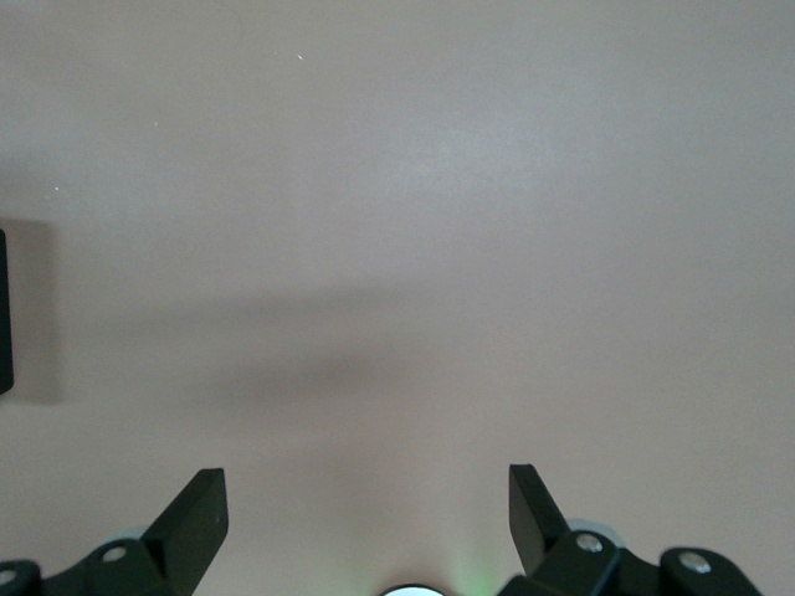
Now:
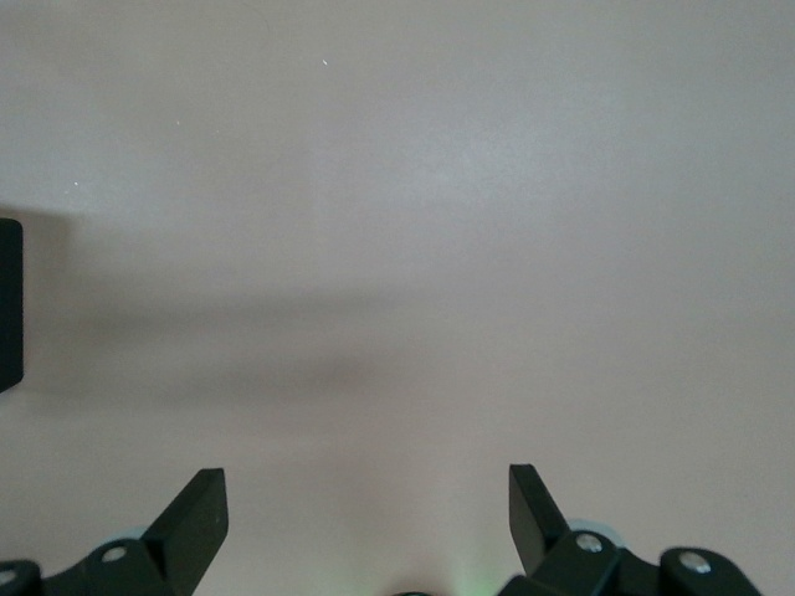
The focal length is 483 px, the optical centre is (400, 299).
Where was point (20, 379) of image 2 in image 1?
[10, 386]
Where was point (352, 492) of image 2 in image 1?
[346, 487]
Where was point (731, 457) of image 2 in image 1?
[724, 439]
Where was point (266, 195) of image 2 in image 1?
[247, 193]
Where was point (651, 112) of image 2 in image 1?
[631, 94]
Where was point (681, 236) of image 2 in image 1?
[666, 219]
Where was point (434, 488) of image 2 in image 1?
[427, 480]
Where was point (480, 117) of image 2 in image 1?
[458, 106]
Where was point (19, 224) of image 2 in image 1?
[2, 231]
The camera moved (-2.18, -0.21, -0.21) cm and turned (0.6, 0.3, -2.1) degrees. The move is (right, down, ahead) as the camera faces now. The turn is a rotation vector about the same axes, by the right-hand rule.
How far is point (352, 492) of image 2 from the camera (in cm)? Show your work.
In image 1: (346, 487)
Lens distortion: small
With the camera's turn undone = (346, 487) rotated by (-0.6, -0.3, 2.1) degrees = (336, 491)
Disparity in x = 336 - 352 = -16 px
Pixels from centre = 336 - 400 = -64 px
Depth = (focal length * move right - pixels from centre * move ahead) / disparity = (483 * (-2.18) - (-64) * (-0.21)) / (-16) = (-1052.94 - 13.44) / (-16) = -1066.38 / (-16) = 66.6 cm
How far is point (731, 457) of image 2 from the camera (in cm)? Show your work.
In image 1: (724, 439)
Lens distortion: small
With the camera's turn undone = (724, 439) rotated by (-0.6, -0.3, 2.1) degrees = (716, 456)
Disparity in x = 716 - 731 = -15 px
Pixels from centre = 716 - 400 = 316 px
Depth = (focal length * move right - pixels from centre * move ahead) / disparity = (483 * (-2.18) - 316 * (-0.21)) / (-15) = (-1052.94 - (-66.36)) / (-15) = -986.58 / (-15) = 65.8 cm
